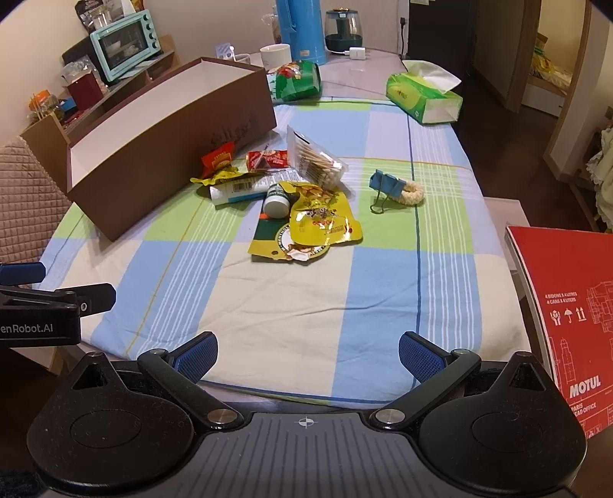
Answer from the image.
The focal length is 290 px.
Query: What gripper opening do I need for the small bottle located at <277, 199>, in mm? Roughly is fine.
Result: 30
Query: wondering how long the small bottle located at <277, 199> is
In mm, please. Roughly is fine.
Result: 43
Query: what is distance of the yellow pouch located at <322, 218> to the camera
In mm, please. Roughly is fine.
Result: 330
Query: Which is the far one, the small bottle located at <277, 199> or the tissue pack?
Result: tissue pack
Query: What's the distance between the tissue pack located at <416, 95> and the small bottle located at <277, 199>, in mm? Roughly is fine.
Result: 342
